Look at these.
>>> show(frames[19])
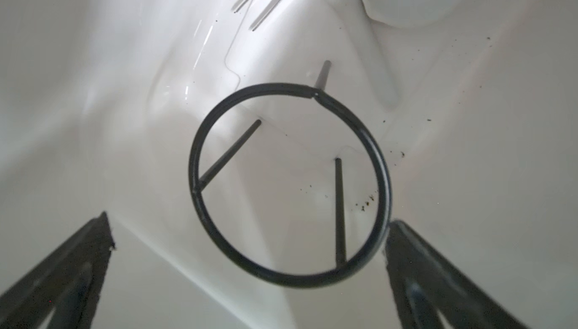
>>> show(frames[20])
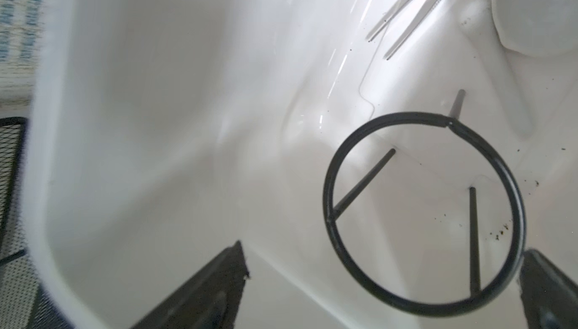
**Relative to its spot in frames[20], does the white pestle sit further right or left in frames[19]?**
left

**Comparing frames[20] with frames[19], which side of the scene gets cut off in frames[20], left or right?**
right

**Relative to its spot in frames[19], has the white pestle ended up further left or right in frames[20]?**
right

